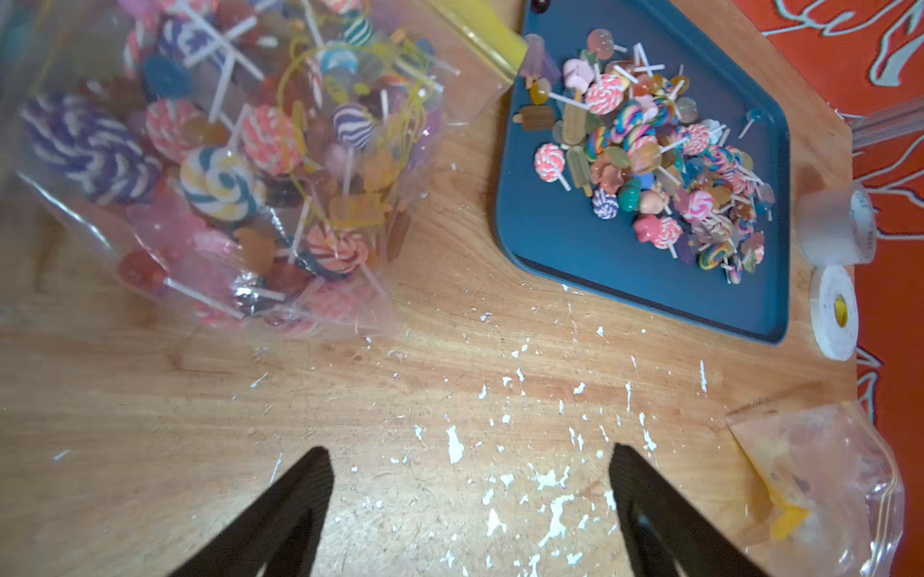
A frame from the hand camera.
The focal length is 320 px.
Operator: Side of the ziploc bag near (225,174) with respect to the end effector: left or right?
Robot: left
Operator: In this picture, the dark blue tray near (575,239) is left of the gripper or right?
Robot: right
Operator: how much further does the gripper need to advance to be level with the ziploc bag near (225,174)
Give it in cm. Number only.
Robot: 7.1
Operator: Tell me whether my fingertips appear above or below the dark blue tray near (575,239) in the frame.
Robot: below
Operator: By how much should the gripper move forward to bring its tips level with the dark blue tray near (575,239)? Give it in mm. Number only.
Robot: 167
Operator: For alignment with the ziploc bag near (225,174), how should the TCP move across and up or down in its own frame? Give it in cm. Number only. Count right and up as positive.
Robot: [-9.7, 6.5]
